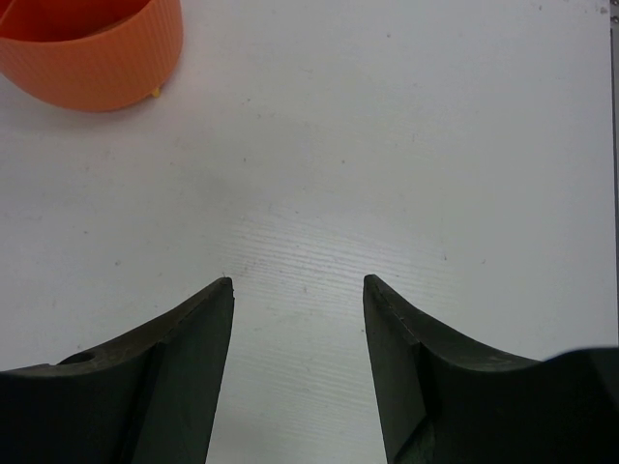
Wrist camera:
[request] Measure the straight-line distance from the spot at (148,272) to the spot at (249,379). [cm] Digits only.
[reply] 11.2
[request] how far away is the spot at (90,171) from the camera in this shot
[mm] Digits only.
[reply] 303
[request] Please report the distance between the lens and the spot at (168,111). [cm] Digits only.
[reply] 32.8
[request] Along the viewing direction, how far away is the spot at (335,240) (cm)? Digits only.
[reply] 32.5
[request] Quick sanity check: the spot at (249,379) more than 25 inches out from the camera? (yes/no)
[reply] No.
